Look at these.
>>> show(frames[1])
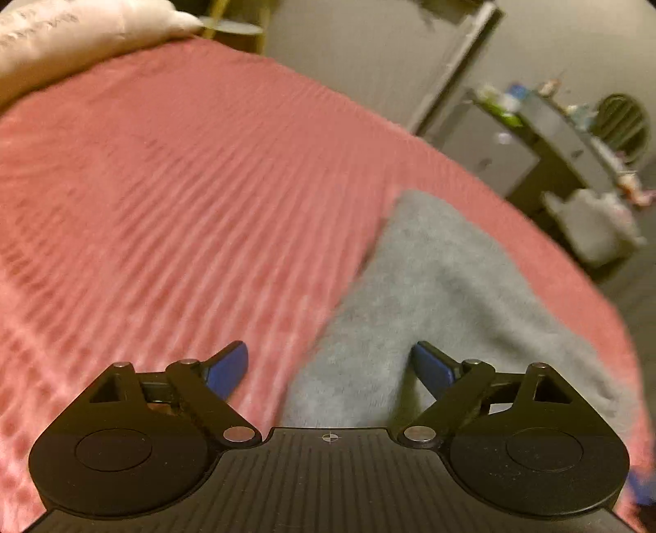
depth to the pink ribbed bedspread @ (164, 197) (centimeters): 18.7
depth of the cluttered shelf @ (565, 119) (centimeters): 96.4
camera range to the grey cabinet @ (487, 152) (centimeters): 123.0
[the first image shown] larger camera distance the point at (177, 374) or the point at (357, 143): point at (357, 143)
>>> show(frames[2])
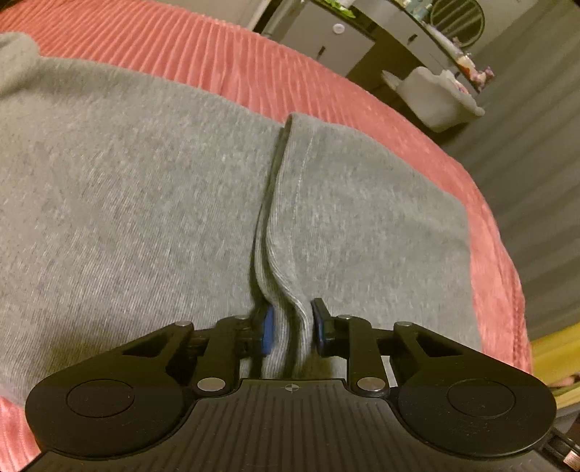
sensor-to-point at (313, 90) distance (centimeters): 34.4
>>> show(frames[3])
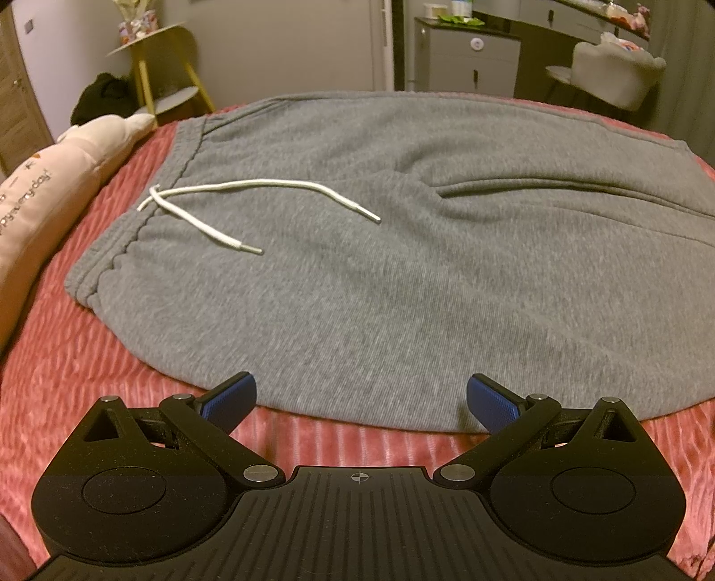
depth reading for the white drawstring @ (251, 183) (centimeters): 31.3
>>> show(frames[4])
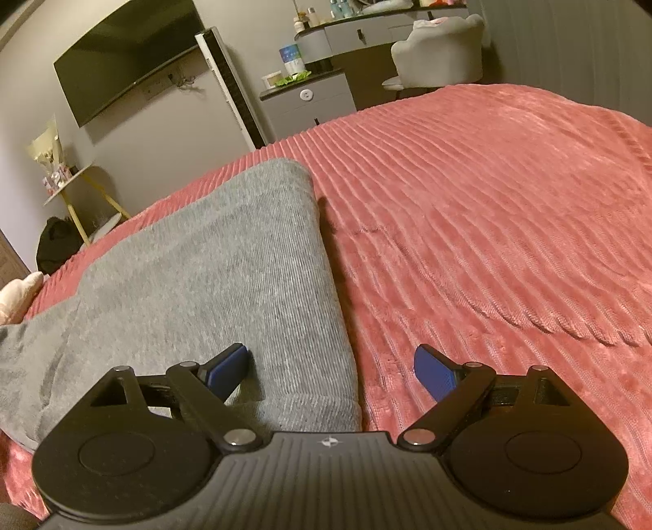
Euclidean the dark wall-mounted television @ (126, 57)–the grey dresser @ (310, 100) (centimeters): 129.4
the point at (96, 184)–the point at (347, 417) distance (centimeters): 249.5
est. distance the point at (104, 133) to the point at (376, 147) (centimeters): 218.5
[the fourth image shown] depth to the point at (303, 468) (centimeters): 4.9
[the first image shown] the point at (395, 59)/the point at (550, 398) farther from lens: point at (395, 59)
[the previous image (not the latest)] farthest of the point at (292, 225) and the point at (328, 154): point at (328, 154)
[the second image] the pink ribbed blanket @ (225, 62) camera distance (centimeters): 27.5
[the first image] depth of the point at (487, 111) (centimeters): 111.8
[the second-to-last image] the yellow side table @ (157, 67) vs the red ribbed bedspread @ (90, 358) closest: red ribbed bedspread
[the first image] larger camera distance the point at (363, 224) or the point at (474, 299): point at (363, 224)
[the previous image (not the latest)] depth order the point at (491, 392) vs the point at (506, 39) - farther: point at (506, 39)
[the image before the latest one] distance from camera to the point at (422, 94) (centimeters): 45.2
